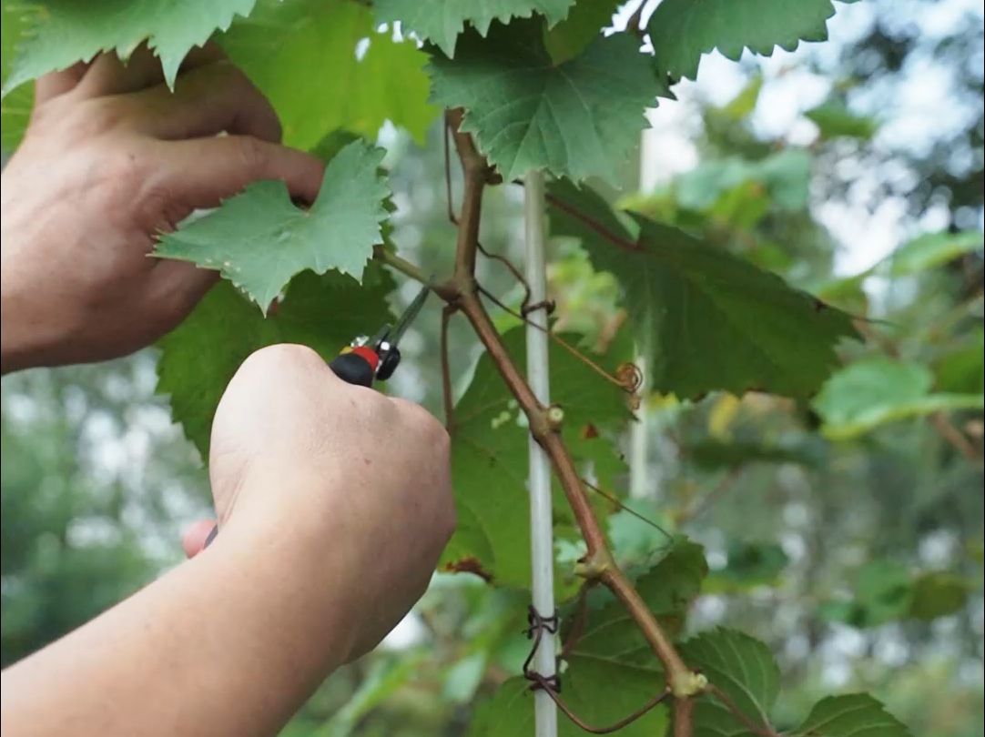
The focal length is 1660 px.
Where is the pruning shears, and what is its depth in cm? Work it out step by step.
Pixel: (369, 358)
Edge pixels: (205, 546), (430, 288)
Size in pixels = √((430 - 205)² + (546 - 288)²) = 342 px
Physical size ≈ 13.7 cm
Depth = focal length · physical size / size in pixels = 1660 · 13.7 / 342 = 66.5 cm
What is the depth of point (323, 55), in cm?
86.6
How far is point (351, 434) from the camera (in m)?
0.567
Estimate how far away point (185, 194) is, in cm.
75.5
